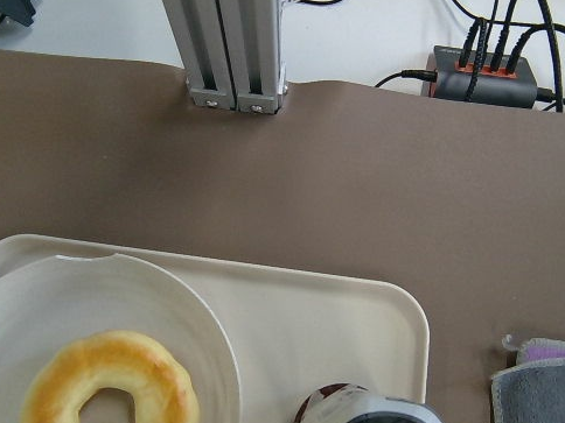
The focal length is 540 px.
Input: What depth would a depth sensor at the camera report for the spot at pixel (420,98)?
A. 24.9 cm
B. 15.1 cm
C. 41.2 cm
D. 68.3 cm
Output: C. 41.2 cm
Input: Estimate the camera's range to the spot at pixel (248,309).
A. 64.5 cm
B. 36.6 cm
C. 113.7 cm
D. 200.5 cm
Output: B. 36.6 cm
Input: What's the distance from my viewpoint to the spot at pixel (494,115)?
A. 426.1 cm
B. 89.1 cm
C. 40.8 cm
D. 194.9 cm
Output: C. 40.8 cm
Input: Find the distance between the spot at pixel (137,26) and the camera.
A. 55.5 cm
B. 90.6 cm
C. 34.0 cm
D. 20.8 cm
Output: A. 55.5 cm
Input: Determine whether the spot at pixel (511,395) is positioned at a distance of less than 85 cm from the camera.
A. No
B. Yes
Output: B. Yes
